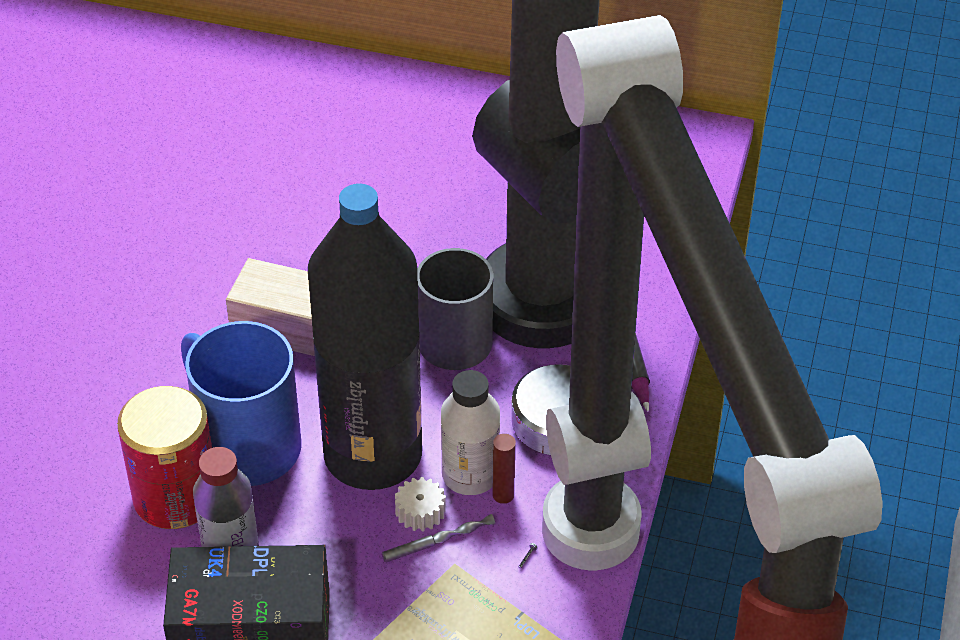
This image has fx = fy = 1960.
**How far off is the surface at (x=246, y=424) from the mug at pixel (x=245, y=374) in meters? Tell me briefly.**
Just about 0.09 meters.

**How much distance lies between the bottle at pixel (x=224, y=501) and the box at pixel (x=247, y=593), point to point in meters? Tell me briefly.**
Roughly 0.08 meters.

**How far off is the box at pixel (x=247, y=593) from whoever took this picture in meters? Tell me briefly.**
Looks like 1.55 meters.

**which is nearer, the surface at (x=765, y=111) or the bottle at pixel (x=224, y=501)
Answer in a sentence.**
I'd say the bottle at pixel (x=224, y=501).

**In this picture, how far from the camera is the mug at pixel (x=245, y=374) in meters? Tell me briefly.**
Roughly 1.73 meters from the viewpoint.

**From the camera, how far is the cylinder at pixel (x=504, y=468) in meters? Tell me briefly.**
1.66 meters, roughly.

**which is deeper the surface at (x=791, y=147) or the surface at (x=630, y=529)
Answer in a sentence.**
The surface at (x=791, y=147) is deeper.

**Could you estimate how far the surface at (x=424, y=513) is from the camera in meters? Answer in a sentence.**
I'd say 1.67 meters.

